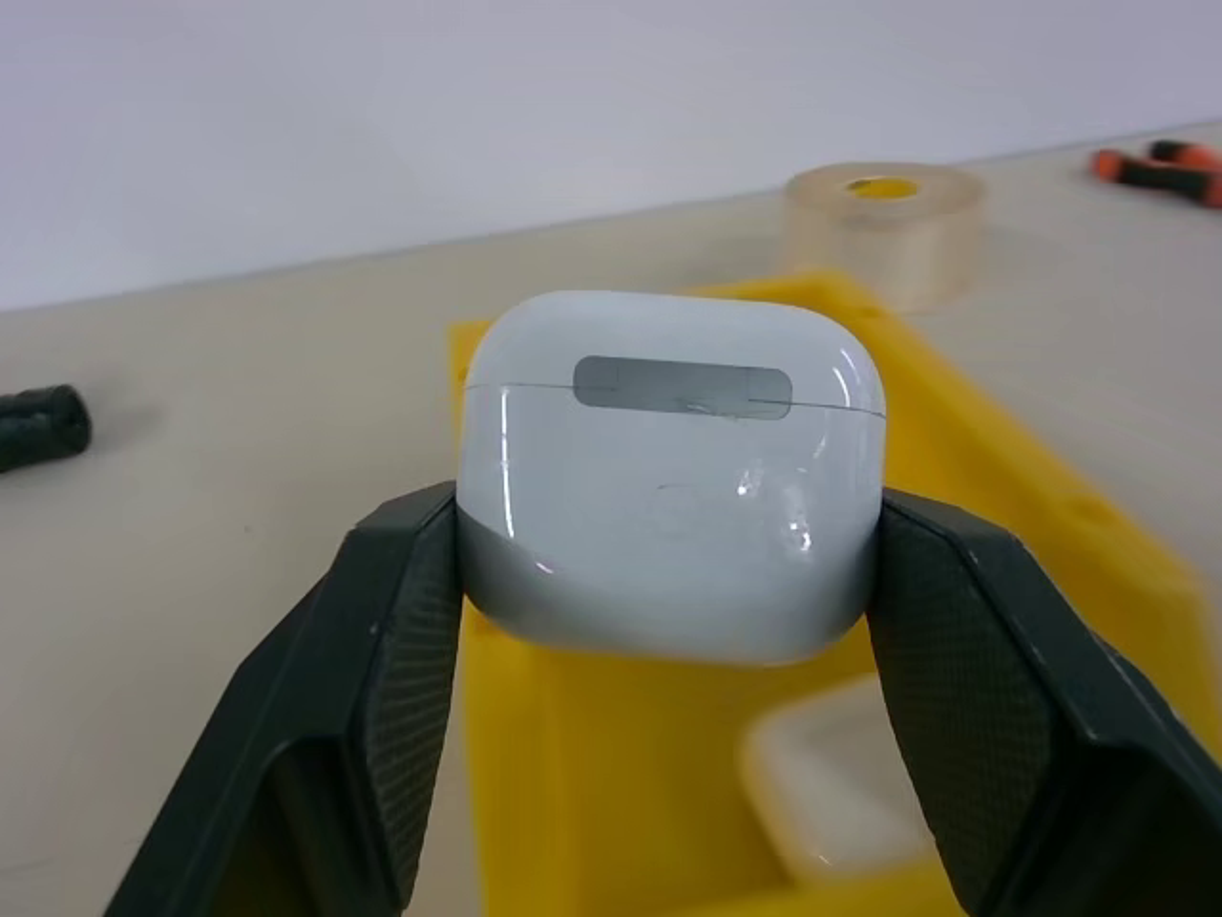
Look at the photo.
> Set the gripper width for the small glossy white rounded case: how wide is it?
51 mm
